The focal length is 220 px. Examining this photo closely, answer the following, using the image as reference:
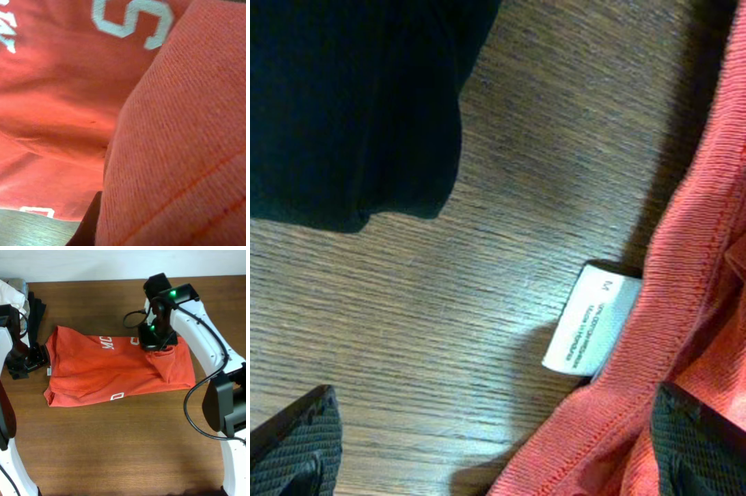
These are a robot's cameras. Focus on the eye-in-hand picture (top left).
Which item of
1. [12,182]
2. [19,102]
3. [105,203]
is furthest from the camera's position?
[12,182]

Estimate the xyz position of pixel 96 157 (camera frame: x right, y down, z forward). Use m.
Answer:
(-0.023, 0.029, 0.186)

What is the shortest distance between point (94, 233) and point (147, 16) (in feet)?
0.440

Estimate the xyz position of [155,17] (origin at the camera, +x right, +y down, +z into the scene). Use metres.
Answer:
(0.021, -0.069, 0.145)

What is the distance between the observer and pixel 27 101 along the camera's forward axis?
7.18 inches

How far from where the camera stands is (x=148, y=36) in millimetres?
151

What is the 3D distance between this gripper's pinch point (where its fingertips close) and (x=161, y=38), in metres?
0.110

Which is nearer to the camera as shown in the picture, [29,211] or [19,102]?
[19,102]

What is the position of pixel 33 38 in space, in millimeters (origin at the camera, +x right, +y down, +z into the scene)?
(-68, -64, 166)

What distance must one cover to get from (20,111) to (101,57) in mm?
87

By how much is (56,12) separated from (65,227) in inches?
8.43

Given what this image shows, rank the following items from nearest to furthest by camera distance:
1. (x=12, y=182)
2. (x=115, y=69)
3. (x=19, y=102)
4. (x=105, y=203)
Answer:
(x=105, y=203) < (x=115, y=69) < (x=19, y=102) < (x=12, y=182)

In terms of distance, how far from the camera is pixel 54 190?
0.714 ft

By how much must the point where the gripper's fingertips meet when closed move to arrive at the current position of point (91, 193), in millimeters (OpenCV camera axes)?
(-27, 31, 113)

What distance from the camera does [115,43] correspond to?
156 millimetres

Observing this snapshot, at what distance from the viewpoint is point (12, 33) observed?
0.168 meters

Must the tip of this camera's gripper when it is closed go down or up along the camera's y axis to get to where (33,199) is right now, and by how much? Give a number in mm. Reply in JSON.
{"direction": "down", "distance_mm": 45}

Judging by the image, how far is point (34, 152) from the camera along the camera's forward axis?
0.654 feet

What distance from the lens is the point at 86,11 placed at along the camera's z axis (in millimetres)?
153

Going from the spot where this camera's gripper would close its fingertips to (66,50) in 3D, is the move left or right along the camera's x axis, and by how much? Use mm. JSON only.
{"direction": "left", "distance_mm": 39}

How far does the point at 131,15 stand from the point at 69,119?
93 millimetres

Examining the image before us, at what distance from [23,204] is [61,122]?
10.9 centimetres

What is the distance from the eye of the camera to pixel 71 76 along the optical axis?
170 mm

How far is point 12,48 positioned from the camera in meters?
0.171

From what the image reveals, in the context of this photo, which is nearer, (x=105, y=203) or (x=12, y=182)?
(x=105, y=203)

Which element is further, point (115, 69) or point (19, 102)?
point (19, 102)

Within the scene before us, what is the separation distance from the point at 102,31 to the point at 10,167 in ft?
0.525
